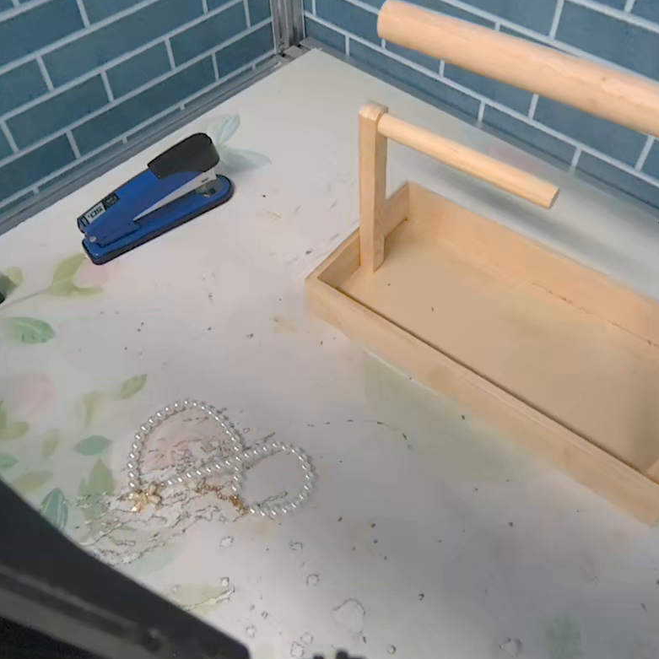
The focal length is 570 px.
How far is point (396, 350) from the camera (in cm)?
45.9
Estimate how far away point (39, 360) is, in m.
0.484
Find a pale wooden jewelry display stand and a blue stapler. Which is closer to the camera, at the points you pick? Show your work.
Pale wooden jewelry display stand: pixel (582, 366), depth ≈ 46.5 cm
Blue stapler: pixel (177, 190), depth ≈ 55.6 cm
Depths: 46.5 < 55.6
Answer: pale wooden jewelry display stand
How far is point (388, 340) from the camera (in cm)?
45.7
